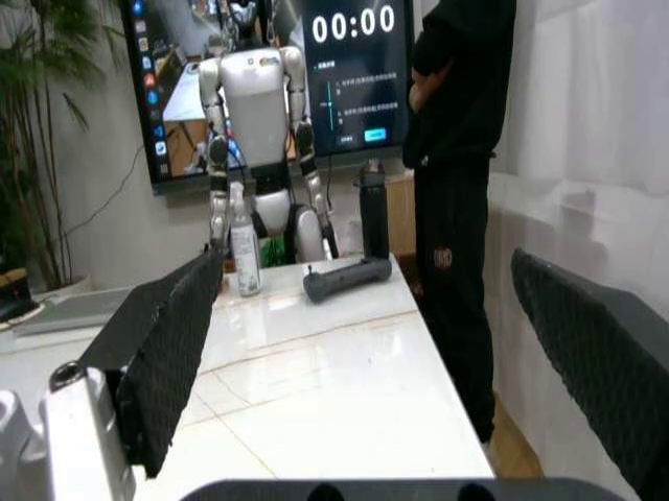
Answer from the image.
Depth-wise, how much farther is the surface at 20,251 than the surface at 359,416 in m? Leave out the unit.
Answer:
1.90
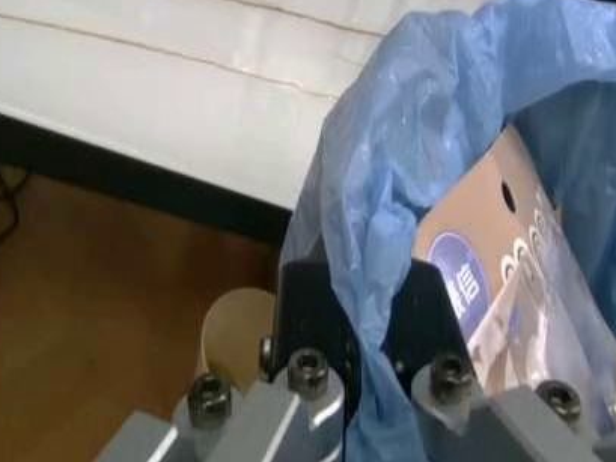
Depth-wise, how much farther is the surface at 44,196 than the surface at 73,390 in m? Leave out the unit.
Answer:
0.20
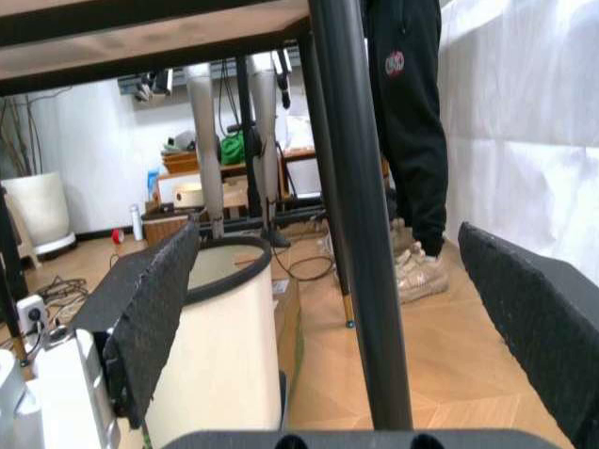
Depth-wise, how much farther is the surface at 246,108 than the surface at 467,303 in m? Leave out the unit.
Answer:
0.70
